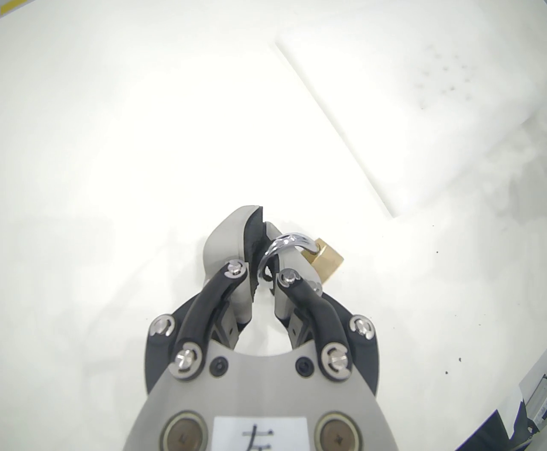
The glossy chrome shackle at 290,240 is at a depth of 10.6 centimetres.
The surface at 333,21 is at a depth of 19.2 centimetres.
The surface at 442,109 is at a depth of 19.6 centimetres.
The brass-looking metal lock at 327,261 is at a depth of 13.5 centimetres.
The surface at 238,439 is at a depth of 4.7 centimetres.
